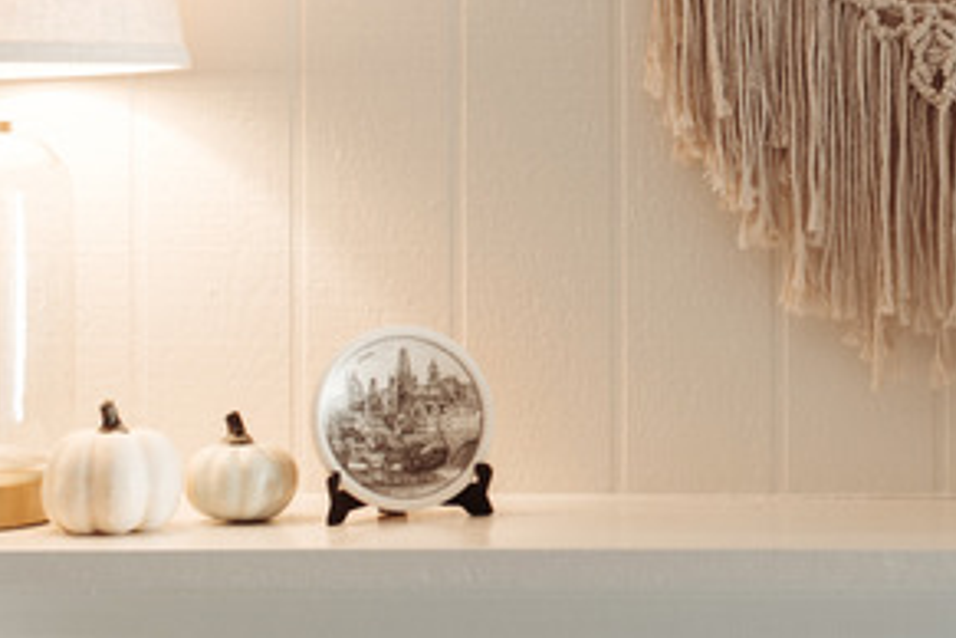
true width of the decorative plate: 12 cm
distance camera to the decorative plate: 192 cm
